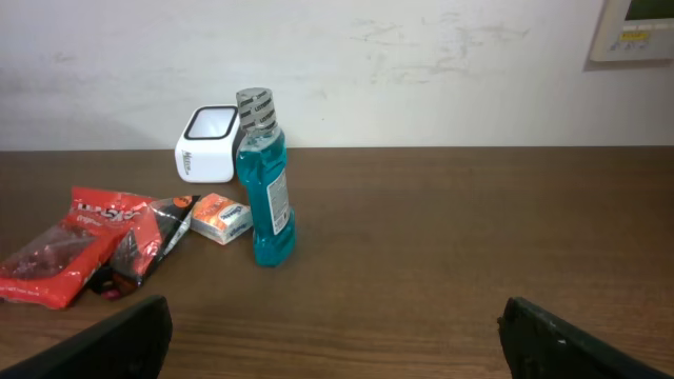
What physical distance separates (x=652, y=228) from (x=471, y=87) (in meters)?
0.31

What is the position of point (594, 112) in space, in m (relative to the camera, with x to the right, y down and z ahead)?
(0.438, -0.128, 0.568)

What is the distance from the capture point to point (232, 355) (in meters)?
0.27

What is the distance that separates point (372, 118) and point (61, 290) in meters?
0.49

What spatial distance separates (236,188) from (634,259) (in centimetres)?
48.7

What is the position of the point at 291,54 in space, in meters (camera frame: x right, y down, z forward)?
(-0.071, -0.223, 0.568)

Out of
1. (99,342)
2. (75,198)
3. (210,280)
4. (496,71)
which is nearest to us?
(99,342)

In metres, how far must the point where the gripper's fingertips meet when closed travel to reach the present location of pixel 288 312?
0.23

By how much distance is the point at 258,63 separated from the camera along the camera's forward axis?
0.58 m

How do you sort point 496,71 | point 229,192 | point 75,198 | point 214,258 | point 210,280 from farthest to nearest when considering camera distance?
point 496,71
point 229,192
point 75,198
point 214,258
point 210,280

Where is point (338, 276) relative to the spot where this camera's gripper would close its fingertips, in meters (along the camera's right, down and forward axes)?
(0.005, 0.054, 0.249)

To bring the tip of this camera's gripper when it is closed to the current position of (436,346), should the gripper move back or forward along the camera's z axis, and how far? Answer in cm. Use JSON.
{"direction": "forward", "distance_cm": 17.4}

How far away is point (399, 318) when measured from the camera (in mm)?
295

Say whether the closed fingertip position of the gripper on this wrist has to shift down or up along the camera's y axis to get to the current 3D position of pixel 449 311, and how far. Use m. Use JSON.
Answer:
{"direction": "down", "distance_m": 0.073}

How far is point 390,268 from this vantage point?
34.8 cm

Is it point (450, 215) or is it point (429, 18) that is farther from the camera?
point (429, 18)

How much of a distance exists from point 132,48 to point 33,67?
20.3 cm

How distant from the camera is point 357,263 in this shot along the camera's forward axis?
35.8 centimetres

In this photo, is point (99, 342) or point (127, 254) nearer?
point (99, 342)

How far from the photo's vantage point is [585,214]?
1.358ft

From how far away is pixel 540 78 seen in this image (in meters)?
0.55

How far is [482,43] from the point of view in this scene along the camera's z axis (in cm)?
53.3

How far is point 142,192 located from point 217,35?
11.07 inches

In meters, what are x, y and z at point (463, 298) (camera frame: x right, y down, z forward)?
(0.118, 0.100, 0.310)

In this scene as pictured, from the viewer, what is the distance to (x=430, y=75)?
564mm

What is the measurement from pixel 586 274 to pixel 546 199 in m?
0.14
